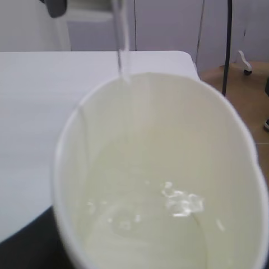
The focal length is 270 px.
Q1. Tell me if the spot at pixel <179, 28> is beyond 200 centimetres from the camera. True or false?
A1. false

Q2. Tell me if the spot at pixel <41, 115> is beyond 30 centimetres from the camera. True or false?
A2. true

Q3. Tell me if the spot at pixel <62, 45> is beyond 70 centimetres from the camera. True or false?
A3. true

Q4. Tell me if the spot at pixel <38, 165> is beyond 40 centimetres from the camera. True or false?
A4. false

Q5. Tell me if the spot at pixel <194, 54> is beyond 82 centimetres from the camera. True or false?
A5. true

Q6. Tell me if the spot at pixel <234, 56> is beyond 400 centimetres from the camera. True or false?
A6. false

